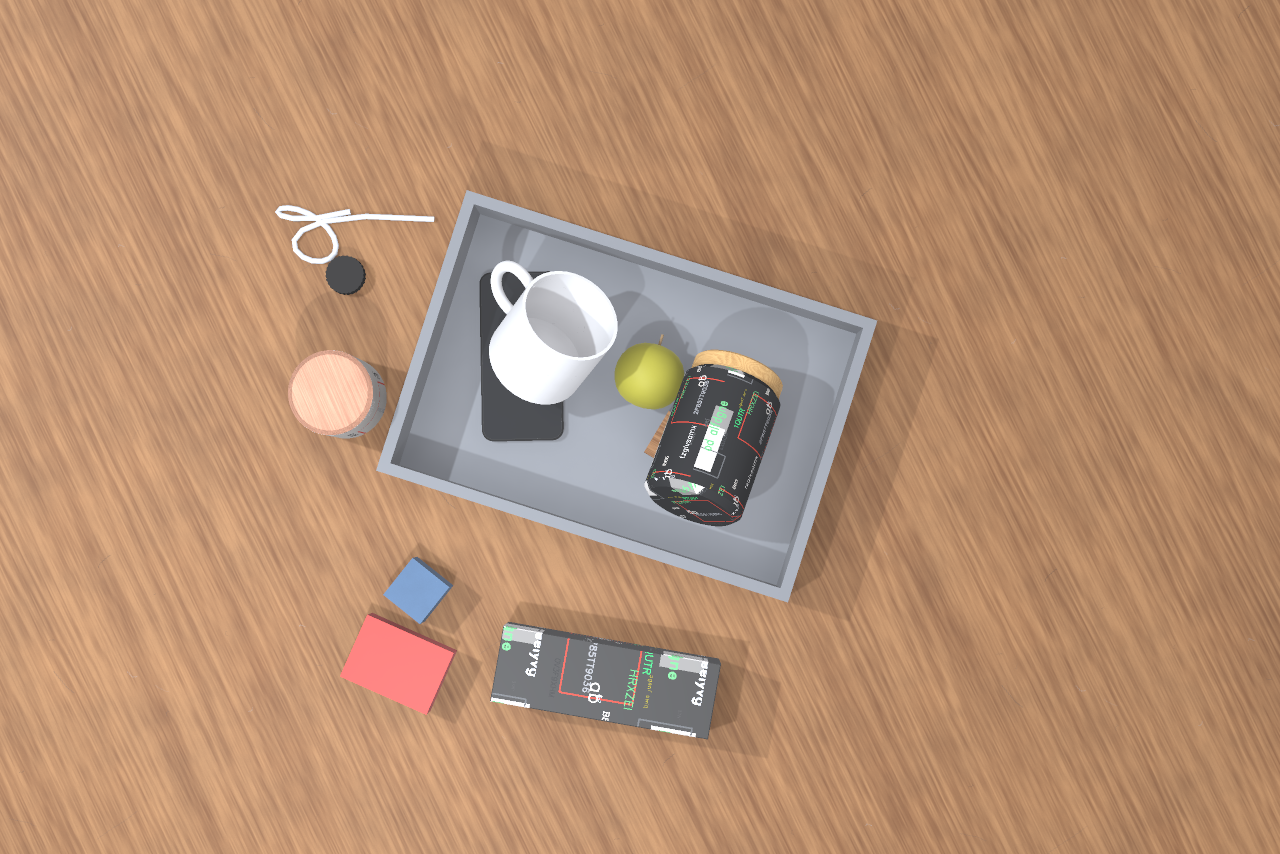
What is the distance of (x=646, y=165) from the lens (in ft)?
6.975

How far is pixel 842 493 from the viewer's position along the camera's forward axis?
2115 mm

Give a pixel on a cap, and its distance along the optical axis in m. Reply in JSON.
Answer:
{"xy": [345, 275], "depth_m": 2.109}

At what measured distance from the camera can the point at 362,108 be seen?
2.130 metres

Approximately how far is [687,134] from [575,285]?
190 mm

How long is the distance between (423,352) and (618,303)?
0.192 m

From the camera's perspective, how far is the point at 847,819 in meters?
2.106

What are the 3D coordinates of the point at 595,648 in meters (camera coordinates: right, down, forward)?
(-0.039, 0.194, 2.039)

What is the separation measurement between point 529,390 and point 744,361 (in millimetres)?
191

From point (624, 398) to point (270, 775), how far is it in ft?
1.544

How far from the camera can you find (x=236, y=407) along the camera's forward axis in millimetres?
2122

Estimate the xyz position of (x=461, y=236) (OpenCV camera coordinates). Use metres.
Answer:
(-0.157, -0.168, 2.050)

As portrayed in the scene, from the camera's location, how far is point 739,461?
2.006m

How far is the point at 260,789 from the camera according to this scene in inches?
83.10

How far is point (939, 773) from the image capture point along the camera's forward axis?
6.911ft

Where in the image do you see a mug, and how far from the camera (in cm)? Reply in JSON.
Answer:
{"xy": [549, 333], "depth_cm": 209.9}
